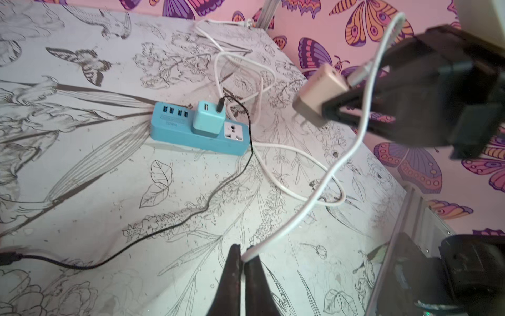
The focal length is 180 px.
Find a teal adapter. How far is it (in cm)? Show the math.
Pixel: (209, 118)
Edges: (204, 135), (213, 103)
Size in pixels = sqrt((213 - 204)^2 + (135 - 103)^2) = 33 px
Physical size: about 4.7 cm
Distance from the camera = focal length * physical size / size in pixels = 180 * 4.7 / 33 = 25.6 cm
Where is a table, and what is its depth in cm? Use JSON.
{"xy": [82, 164], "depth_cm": 21.9}
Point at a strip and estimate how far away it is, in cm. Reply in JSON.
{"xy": [169, 128], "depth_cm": 25.9}
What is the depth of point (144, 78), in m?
0.327
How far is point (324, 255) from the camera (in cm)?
29.5
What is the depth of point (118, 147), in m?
0.247
